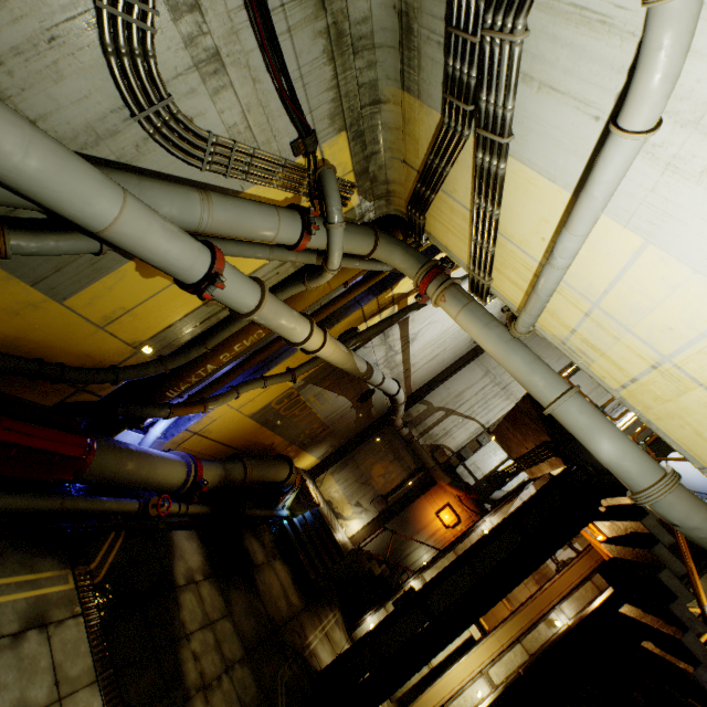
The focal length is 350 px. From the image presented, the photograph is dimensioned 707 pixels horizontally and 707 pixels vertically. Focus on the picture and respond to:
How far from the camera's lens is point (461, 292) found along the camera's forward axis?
6035 mm

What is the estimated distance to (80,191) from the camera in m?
2.78

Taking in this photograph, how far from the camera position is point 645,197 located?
2.94 meters

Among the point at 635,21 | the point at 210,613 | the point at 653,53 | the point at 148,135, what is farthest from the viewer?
the point at 210,613

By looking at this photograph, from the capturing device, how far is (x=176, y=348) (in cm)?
624

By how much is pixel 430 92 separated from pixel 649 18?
259cm

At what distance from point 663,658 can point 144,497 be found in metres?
10.1

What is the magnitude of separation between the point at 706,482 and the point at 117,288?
51.2 ft

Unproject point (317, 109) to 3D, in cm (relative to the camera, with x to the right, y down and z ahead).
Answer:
(-47, -319, 464)

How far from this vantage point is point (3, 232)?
3.12 meters

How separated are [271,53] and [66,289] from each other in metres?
3.71

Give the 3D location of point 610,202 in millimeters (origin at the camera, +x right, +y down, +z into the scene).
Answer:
(2339, -1373, 3219)

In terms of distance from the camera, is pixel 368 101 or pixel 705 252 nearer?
pixel 705 252

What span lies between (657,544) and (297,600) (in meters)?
8.76

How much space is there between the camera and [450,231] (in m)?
5.67

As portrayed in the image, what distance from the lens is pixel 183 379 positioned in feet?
21.6

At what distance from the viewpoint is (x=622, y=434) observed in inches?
187

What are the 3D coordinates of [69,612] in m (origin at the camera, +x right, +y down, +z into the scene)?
(-3.46, 3.15, 4.30)

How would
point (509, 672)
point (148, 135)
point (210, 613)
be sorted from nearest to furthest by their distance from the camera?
point (148, 135), point (210, 613), point (509, 672)

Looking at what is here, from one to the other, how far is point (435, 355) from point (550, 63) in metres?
12.7

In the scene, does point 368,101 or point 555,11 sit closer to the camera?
point 555,11

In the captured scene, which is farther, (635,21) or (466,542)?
(466,542)

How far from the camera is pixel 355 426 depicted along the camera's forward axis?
52.4ft
